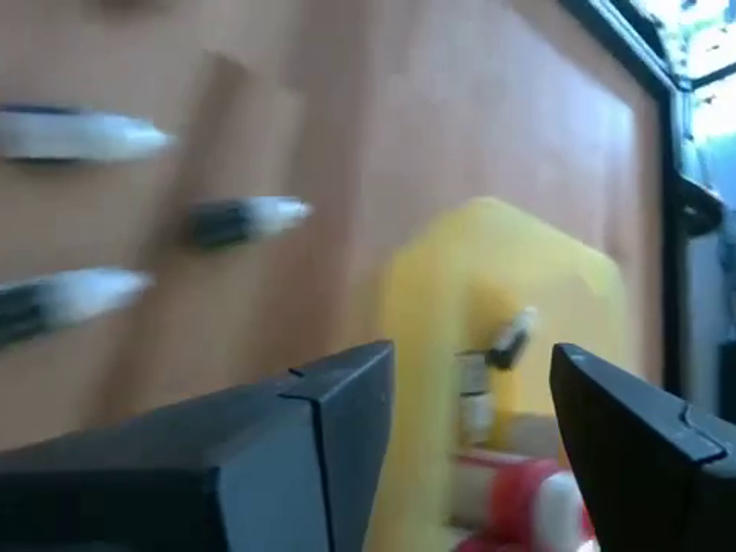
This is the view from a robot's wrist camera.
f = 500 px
Prompt: Is the white-capped bottle near x=36, y=132 at a distance of less than 30 cm from the tips of the gripper fingers? Return a boolean.
Response: true

